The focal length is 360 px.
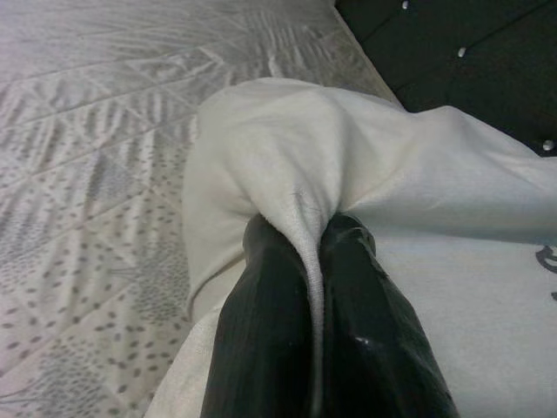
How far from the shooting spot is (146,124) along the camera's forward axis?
1.904ft

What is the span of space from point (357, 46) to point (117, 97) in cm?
77.8

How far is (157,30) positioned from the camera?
804mm

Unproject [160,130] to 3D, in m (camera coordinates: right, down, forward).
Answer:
(-0.200, -0.128, 0.583)

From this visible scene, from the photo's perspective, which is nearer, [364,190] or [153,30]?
[364,190]

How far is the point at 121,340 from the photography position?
35.8cm

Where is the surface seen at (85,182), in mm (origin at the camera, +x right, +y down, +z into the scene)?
(-261, -34, 468)

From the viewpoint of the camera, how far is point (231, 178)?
111mm

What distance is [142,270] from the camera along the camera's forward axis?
16.26 inches

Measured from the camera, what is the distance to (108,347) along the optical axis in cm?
35.0

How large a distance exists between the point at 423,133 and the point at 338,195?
0.063 meters

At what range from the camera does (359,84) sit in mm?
944

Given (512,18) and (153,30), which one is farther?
(153,30)

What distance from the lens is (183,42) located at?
0.803 meters

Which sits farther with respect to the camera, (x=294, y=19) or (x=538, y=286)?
(x=294, y=19)

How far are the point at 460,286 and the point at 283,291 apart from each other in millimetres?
70

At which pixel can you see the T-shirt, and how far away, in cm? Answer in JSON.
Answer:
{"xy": [349, 174], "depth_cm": 10.5}

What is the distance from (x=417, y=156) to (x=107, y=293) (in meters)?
0.370
